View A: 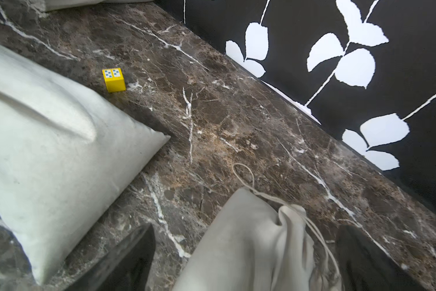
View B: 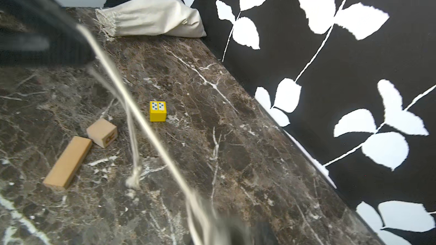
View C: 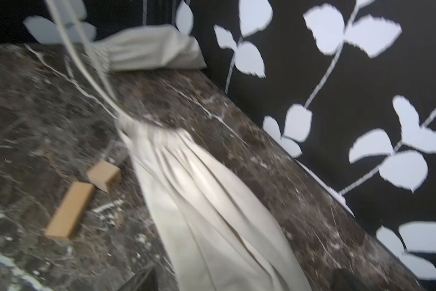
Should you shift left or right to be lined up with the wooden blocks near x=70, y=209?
left
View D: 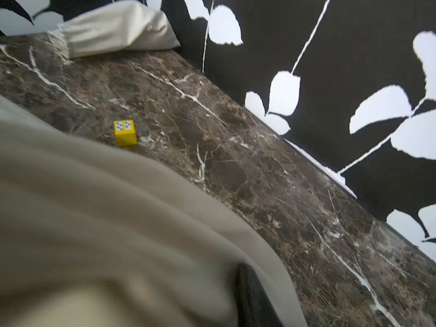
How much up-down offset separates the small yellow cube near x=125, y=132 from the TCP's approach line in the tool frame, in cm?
0.3 up
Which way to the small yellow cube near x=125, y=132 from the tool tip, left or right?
left
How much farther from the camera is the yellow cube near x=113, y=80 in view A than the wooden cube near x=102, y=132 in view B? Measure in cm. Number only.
4.8
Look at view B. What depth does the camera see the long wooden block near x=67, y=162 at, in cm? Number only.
27.4
